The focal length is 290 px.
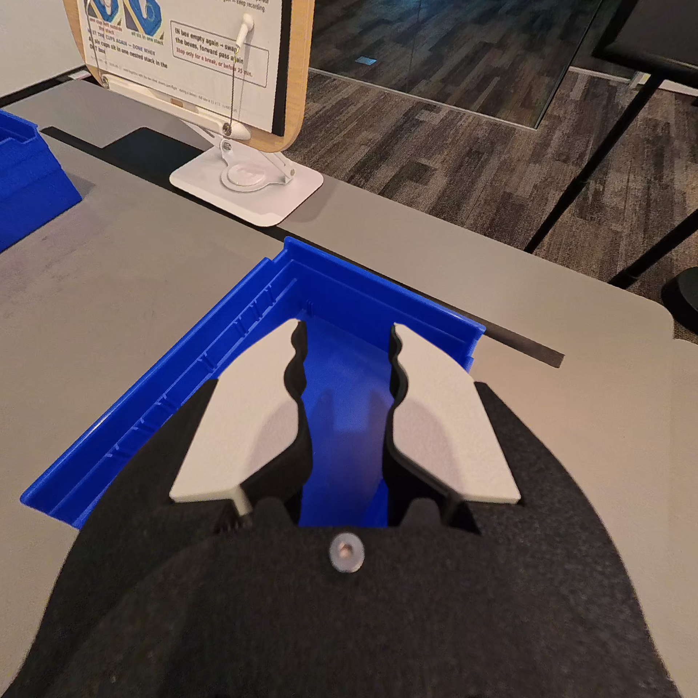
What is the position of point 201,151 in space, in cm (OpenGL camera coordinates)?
(-27.2, 36.5, -54.1)

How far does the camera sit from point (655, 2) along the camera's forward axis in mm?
497

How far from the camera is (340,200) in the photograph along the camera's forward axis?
491 mm

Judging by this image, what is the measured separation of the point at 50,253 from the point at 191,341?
357mm

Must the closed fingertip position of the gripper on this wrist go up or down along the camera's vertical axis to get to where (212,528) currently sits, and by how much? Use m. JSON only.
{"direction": "down", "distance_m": 0.044}

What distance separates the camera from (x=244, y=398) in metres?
0.08

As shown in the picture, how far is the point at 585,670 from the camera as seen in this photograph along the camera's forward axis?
3.8 centimetres

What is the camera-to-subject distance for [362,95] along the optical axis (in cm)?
224.6

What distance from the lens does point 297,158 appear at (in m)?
1.79

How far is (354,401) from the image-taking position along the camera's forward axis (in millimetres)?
322

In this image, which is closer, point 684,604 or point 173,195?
point 684,604

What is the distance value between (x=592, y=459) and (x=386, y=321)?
257 millimetres

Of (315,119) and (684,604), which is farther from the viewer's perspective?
(315,119)

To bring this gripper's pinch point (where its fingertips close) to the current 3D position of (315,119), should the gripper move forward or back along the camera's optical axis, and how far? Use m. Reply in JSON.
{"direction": "forward", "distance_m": 1.901}

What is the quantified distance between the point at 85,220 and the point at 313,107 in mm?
2293

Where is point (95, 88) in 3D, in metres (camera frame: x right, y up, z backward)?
(-0.551, 0.564, -0.635)

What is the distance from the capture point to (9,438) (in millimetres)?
294

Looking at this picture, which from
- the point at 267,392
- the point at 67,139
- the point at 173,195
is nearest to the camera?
the point at 267,392

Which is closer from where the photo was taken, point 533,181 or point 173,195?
point 173,195

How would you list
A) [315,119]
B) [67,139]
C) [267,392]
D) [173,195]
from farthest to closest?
[315,119]
[67,139]
[173,195]
[267,392]

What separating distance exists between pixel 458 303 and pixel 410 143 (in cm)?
201.5

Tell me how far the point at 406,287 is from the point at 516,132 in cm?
242.3

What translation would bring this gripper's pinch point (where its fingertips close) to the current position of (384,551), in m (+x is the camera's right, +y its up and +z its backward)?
(0.006, -0.044, 0.094)

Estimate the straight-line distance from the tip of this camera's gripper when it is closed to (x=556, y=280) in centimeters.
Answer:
41.8

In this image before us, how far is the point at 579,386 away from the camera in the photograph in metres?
0.34

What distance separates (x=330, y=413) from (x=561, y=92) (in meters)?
3.45

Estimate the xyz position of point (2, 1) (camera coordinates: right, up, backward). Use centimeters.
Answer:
(-210.5, 211.0, -177.9)
